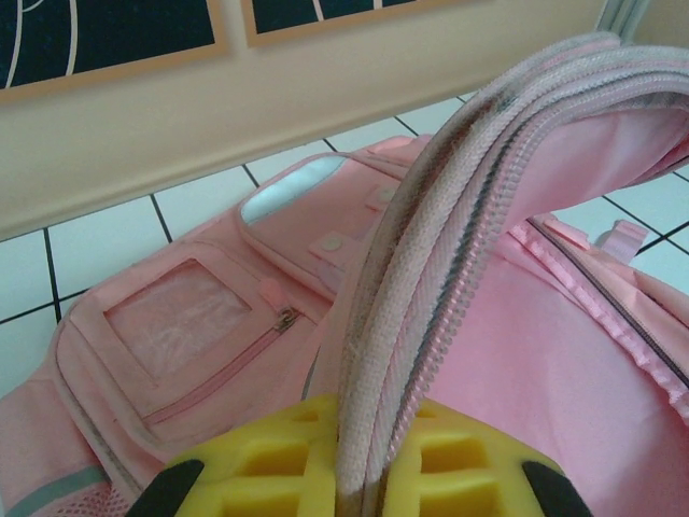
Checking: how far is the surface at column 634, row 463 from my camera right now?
about 23.3 cm
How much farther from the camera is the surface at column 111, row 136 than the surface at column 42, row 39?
about 7.2 cm
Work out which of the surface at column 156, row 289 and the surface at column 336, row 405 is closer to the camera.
the surface at column 336, row 405
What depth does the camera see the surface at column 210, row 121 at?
about 45.5 cm
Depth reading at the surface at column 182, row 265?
about 36.1 cm
